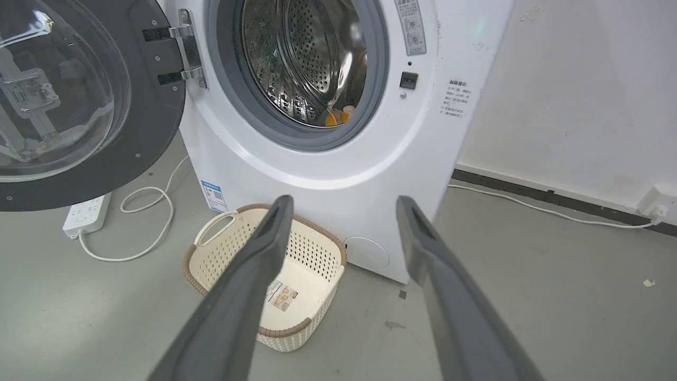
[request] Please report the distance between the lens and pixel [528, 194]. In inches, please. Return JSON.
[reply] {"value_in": 35.4}
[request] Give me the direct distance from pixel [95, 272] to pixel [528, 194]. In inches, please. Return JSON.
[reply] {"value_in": 52.8}
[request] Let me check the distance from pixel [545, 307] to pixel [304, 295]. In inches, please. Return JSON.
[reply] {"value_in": 22.9}
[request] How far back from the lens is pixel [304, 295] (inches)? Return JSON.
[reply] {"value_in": 24.2}
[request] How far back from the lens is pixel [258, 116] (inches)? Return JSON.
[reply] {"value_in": 20.9}
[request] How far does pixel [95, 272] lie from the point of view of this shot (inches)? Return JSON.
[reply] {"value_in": 25.2}
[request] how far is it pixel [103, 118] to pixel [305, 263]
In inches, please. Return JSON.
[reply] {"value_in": 19.4}
